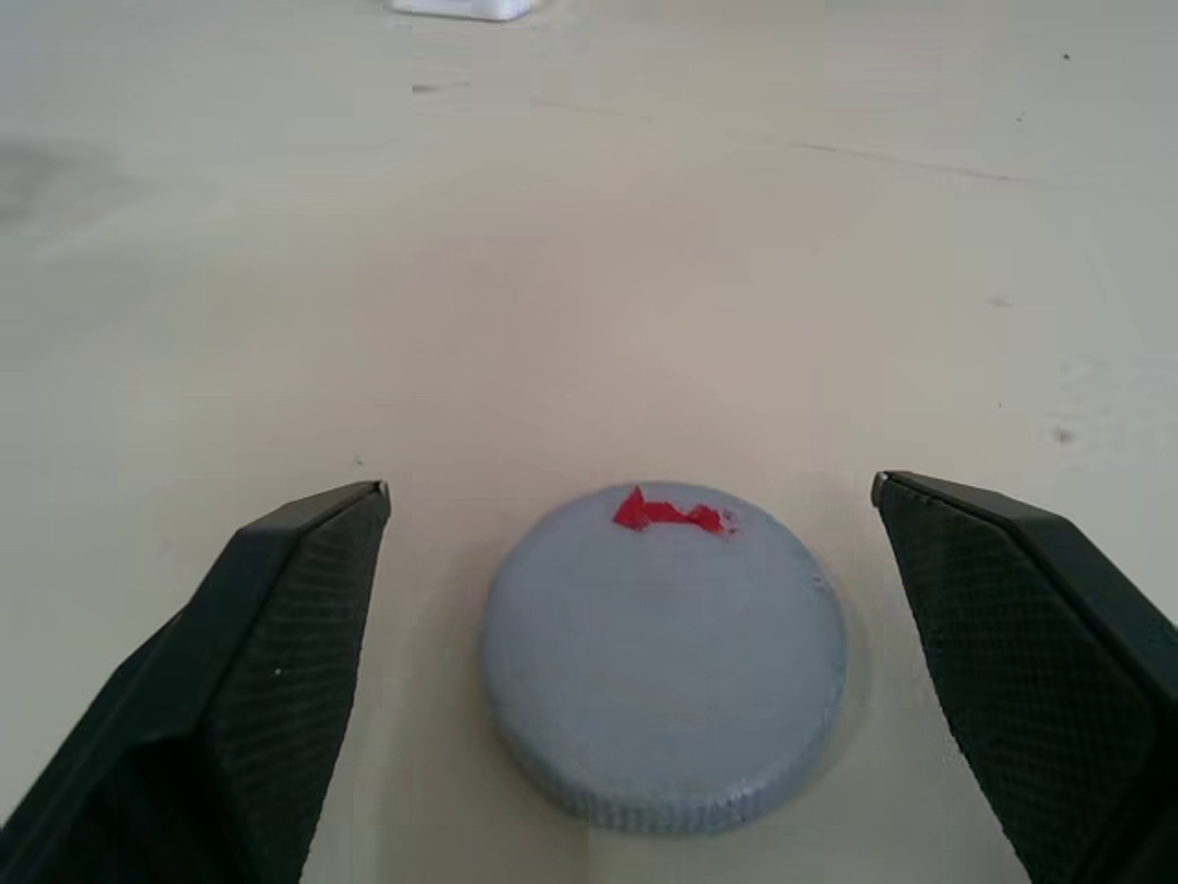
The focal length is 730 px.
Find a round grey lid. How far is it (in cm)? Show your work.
Pixel: (669, 654)
Edge pixels: (481, 657), (847, 657)
Apparent size = 847 − 481 = 366 px
True size ≈ 4.5 cm
Depth = focal length × true size / apparent size = 730 × 4.5 / 366 = 9.0 cm
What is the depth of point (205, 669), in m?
0.058
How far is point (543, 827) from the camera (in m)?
0.085
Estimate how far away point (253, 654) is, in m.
0.061
